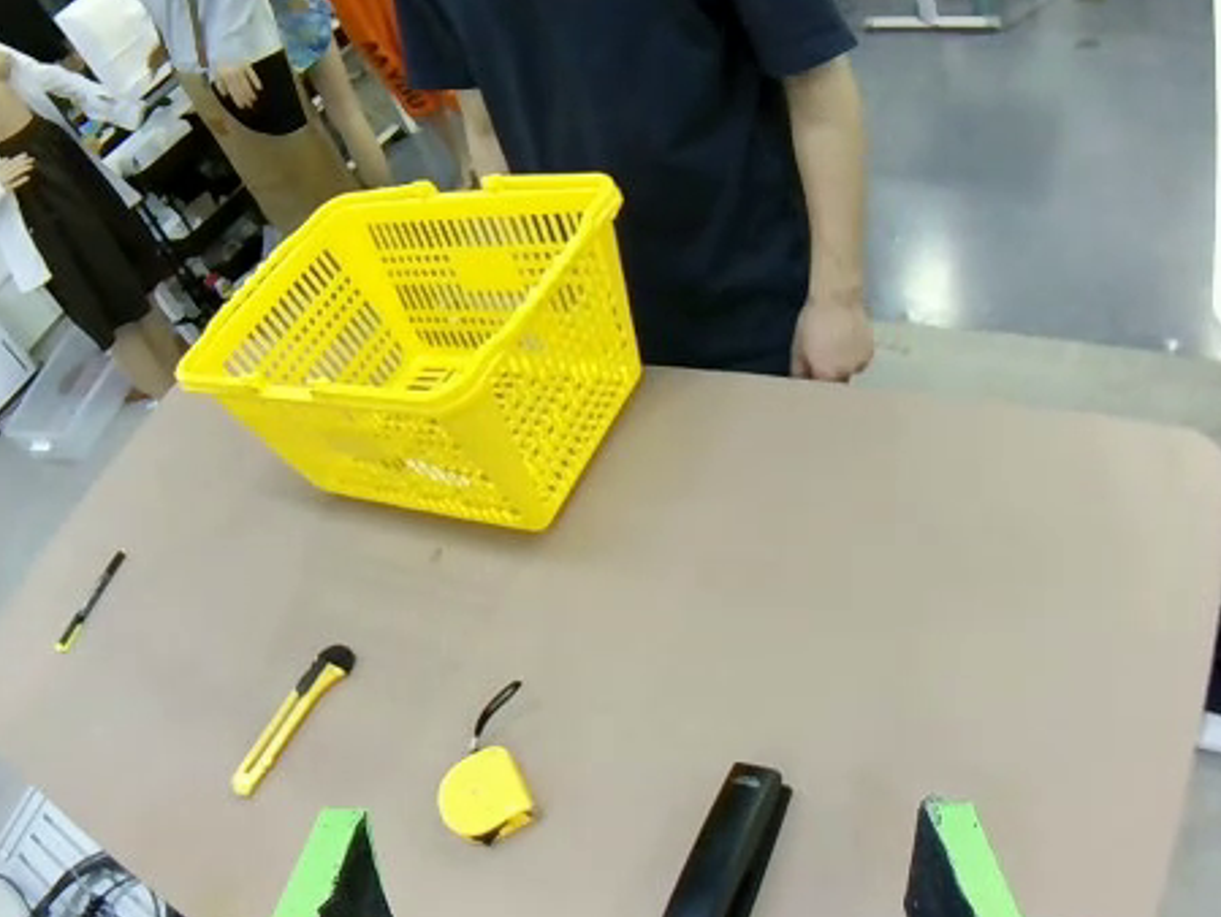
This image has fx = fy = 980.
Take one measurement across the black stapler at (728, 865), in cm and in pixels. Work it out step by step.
Actual size ≈ 4.3 cm
Edge pixels: (690, 852), (761, 878)
Apparent size = sqrt((761 - 690)^2 + (878 - 852)^2) = 76 px
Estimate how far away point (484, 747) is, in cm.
67.2
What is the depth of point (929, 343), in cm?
214.9
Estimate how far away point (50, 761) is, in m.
0.818
